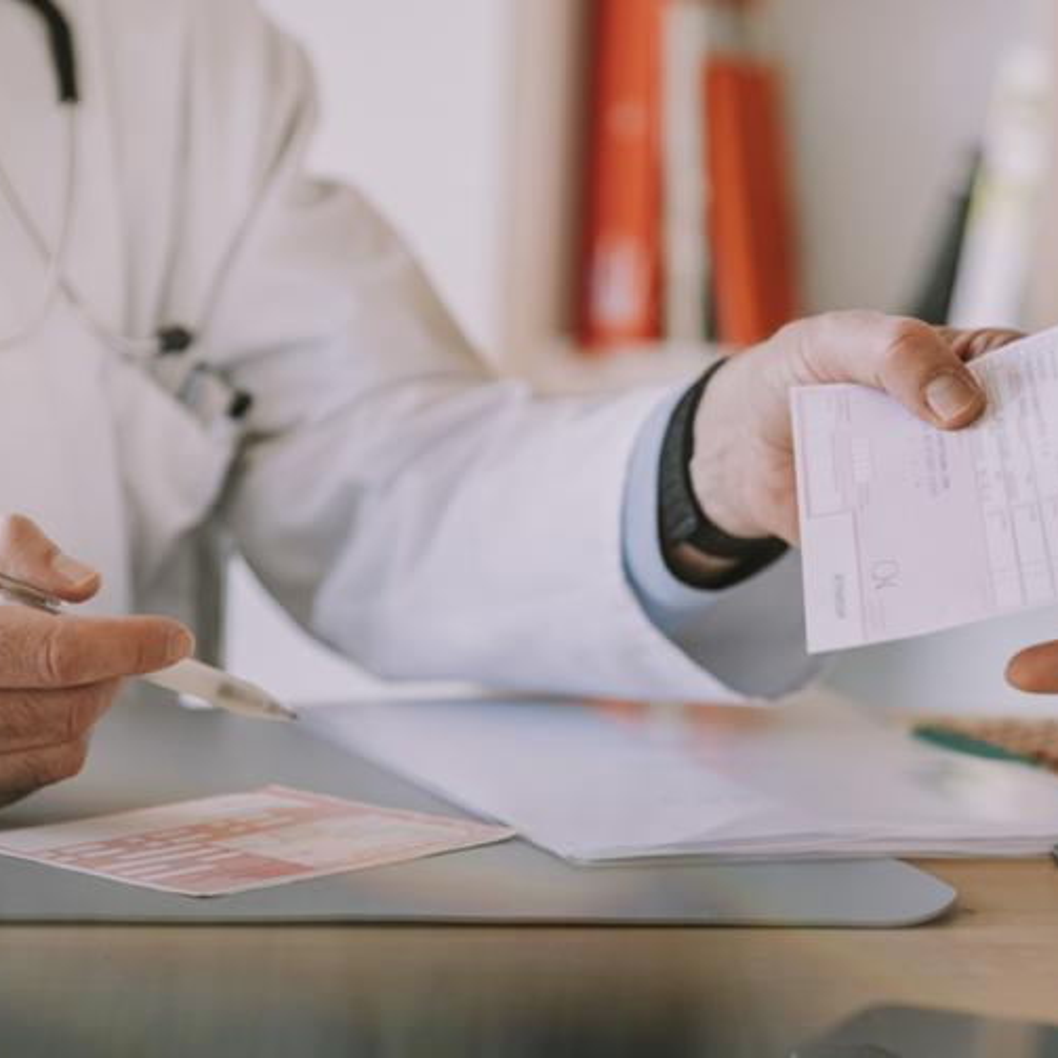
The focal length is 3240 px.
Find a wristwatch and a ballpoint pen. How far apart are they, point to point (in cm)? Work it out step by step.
Wristwatch: pixel (690, 512), depth: about 129.6 cm
Ballpoint pen: pixel (19, 594), depth: about 107.2 cm
Offset in the image plane: about 22.4 cm
Depth offset = 129.6 - 107.2 = 22.4 cm
Straight-line distance = sqrt(offset in the image plane^2 + depth offset^2) = sqrt(22.4^2 + 22.4^2) = 31.7 cm
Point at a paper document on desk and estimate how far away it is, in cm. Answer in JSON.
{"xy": [722, 779], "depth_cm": 119.5}
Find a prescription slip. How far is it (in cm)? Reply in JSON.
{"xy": [236, 842], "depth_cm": 106.4}
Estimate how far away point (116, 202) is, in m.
1.501
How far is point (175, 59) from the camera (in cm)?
153.9
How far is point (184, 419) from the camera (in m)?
1.486
